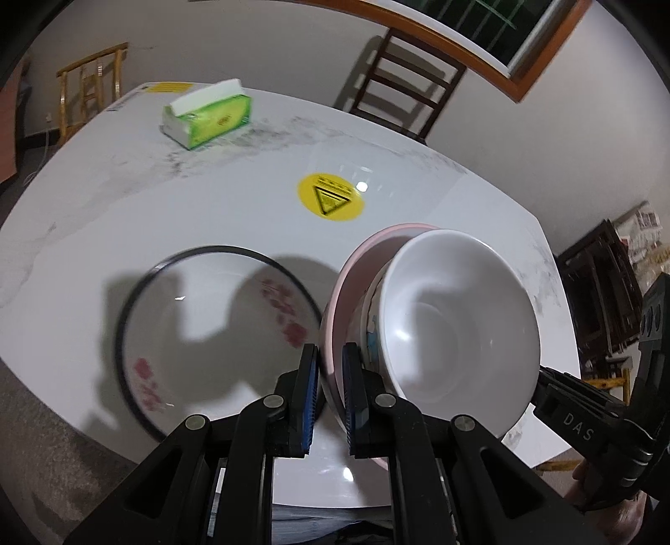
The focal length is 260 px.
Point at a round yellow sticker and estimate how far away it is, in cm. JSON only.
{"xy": [326, 195], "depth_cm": 35.4}
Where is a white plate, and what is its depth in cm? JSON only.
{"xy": [210, 330], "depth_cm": 21.5}
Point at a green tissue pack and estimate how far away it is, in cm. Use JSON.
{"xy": [212, 110], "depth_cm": 30.1}
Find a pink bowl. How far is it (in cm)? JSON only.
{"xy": [377, 250], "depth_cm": 15.1}
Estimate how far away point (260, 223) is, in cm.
29.7
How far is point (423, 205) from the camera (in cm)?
42.1
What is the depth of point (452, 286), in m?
0.160
